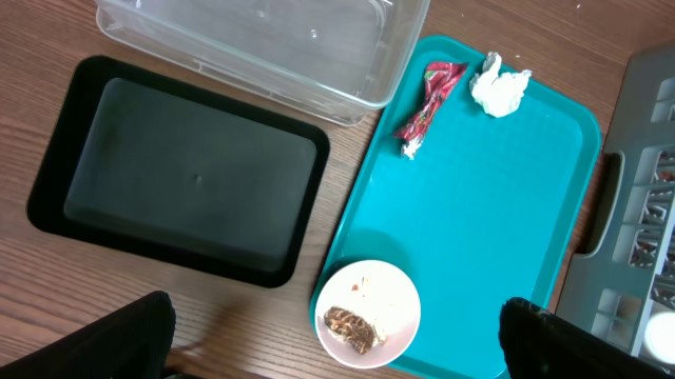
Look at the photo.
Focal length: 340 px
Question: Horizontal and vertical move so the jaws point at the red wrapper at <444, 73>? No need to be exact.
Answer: Right by 13 cm, then up by 2 cm

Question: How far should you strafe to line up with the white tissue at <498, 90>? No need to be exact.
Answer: Right by 20 cm

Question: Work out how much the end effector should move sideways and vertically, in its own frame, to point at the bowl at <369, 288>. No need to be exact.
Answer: Right by 4 cm, then down by 21 cm

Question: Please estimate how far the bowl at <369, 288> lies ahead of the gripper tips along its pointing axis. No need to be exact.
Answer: 25 cm

